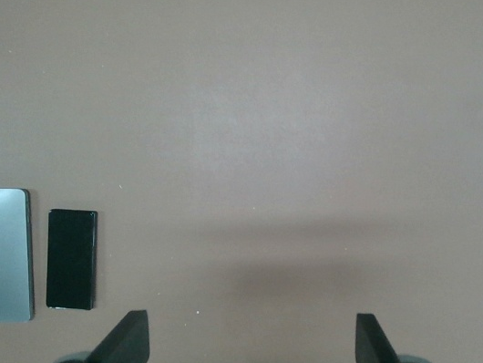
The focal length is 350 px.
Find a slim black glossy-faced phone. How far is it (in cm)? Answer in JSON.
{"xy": [71, 227], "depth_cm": 54.5}
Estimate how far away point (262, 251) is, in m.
0.561
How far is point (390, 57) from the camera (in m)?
0.542
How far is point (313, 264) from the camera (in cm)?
56.4
